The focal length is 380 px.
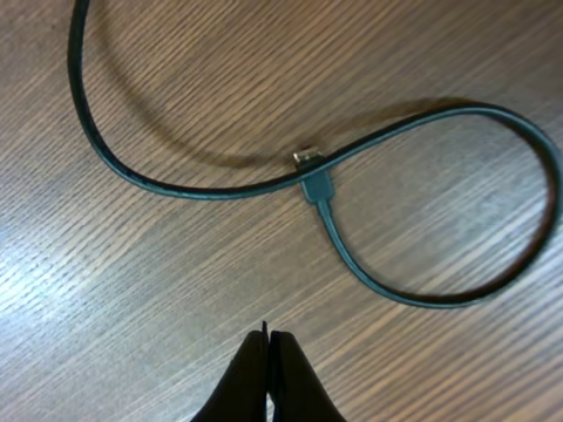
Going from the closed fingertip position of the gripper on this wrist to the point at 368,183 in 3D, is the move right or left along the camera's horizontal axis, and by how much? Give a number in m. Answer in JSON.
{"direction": "right", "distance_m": 0.047}

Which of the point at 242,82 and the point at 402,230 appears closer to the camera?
the point at 242,82

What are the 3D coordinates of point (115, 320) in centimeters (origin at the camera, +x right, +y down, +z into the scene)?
(-9.2, 6.1, 20.7)

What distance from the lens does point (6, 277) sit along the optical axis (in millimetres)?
198

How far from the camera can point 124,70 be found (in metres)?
0.178

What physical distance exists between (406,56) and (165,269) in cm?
16.3

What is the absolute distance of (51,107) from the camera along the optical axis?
18.0 centimetres

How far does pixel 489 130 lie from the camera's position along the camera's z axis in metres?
0.195

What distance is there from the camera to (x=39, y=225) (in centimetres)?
19.3

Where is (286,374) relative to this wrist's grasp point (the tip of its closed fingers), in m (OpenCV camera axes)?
(0.003, -0.005, -0.026)

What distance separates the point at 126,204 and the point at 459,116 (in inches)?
6.88

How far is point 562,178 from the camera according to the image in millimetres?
203

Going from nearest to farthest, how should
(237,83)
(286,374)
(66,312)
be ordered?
(286,374) < (237,83) < (66,312)

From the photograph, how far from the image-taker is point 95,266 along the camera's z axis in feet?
0.655

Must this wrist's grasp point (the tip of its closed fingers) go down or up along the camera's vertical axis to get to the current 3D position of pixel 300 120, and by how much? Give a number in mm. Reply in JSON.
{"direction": "up", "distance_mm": 80}

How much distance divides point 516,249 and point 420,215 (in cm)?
6.0

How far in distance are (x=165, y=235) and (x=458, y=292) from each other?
0.538ft

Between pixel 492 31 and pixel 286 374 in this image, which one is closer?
pixel 286 374

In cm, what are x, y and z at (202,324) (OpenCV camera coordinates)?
(-4.4, 6.3, 21.1)

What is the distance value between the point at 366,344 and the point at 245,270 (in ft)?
0.271

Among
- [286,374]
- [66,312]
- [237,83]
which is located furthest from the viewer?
[66,312]

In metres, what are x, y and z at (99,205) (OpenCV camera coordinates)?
(-0.094, -0.003, 0.192)

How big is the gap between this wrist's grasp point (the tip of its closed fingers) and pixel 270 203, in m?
0.110

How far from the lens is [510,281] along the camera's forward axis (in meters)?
0.215

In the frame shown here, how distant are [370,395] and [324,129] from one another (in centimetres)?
15.9

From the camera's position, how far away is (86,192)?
19.1cm
